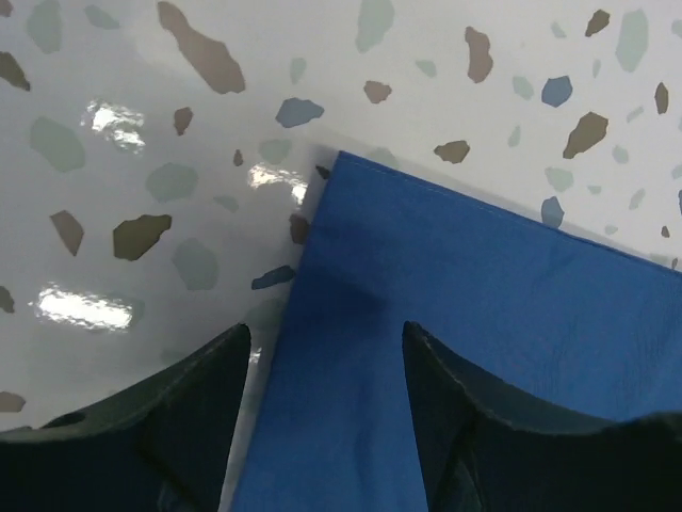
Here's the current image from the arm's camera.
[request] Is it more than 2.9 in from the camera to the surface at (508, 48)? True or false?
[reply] True
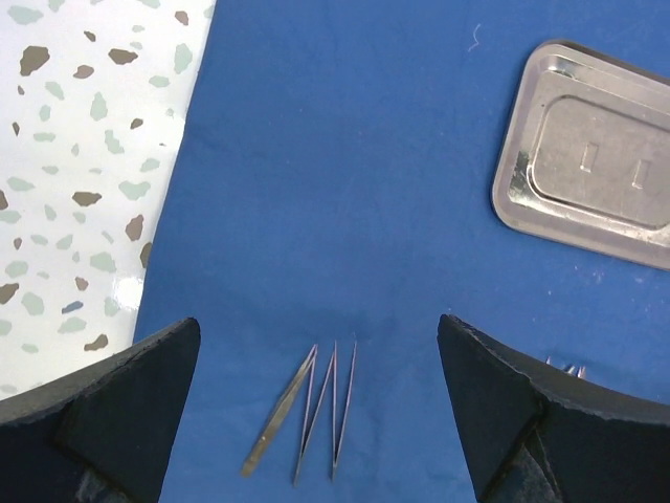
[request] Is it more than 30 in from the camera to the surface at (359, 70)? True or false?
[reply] False
